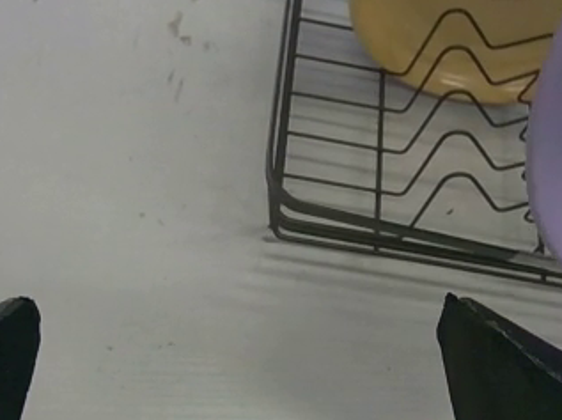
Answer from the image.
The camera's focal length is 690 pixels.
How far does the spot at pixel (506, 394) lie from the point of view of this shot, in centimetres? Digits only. 11.5
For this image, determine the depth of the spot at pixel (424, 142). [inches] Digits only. 18.6
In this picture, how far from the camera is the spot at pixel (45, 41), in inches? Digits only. 17.7
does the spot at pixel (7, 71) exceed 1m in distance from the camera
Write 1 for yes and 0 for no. 0
